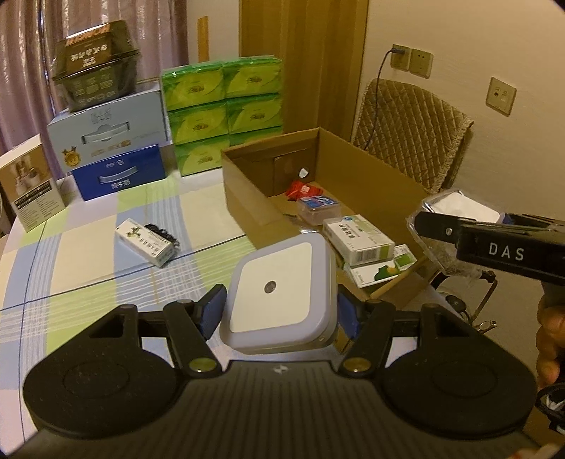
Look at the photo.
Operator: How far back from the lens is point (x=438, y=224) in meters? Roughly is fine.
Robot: 0.16
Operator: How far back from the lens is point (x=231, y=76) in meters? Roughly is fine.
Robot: 0.49
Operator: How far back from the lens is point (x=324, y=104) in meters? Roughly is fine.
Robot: 0.91
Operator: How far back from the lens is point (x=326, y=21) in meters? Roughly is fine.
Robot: 0.68
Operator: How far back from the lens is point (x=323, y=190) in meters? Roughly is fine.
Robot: 0.56
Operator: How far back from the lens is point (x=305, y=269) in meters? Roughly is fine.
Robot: 0.13
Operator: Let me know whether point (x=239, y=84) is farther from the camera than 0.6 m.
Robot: nope
